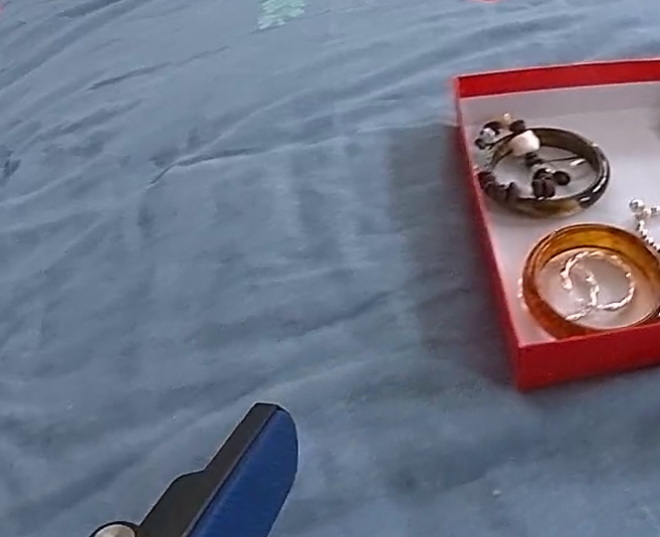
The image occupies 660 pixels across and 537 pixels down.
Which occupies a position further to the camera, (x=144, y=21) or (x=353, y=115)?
(x=144, y=21)

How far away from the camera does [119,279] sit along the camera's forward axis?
350 mm

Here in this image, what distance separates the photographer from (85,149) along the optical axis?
447 mm

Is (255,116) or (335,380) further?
(255,116)

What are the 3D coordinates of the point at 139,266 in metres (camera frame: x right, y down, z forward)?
(-0.113, 0.000, 0.352)

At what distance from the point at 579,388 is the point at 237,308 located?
0.170 meters

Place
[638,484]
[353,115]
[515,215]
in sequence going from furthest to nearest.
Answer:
[353,115], [515,215], [638,484]

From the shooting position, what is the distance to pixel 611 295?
0.922 ft

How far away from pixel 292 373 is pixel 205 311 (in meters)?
0.064

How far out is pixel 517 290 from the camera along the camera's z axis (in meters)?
0.293

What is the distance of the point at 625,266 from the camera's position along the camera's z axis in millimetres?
290

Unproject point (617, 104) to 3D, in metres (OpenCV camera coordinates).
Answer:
(0.188, -0.112, 0.372)

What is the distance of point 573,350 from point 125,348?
222 millimetres

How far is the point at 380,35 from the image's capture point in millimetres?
499

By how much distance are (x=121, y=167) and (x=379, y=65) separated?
208 mm

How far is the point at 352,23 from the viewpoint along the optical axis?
0.525 meters

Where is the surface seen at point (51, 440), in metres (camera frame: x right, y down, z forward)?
(-0.147, 0.085, 0.286)

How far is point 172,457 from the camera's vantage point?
0.267 meters

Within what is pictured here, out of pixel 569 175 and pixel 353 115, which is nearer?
pixel 569 175

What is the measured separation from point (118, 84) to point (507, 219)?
1.205 ft

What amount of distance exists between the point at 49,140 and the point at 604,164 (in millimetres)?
420

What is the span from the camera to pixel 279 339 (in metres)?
0.296

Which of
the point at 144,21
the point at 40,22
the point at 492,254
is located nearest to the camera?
the point at 492,254
